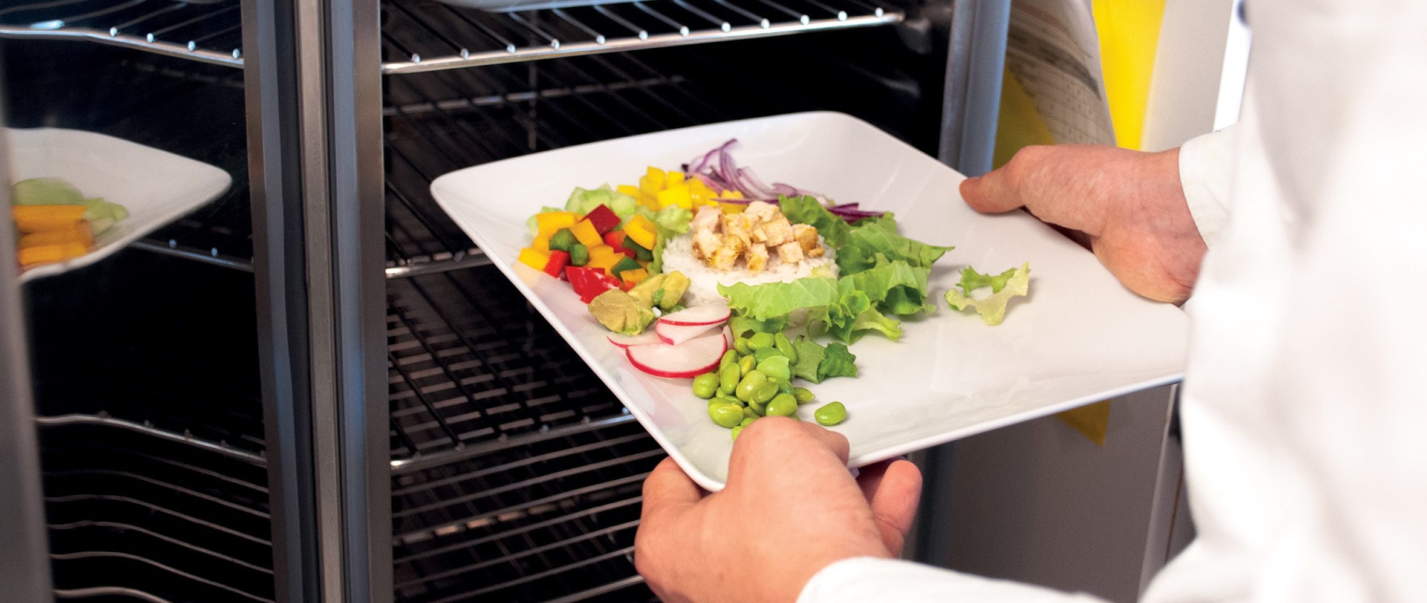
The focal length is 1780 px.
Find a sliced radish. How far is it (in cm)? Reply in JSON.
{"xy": [679, 356], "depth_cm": 78.3}
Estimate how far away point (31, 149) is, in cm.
70.1
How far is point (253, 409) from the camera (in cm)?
87.3
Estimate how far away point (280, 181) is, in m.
0.829
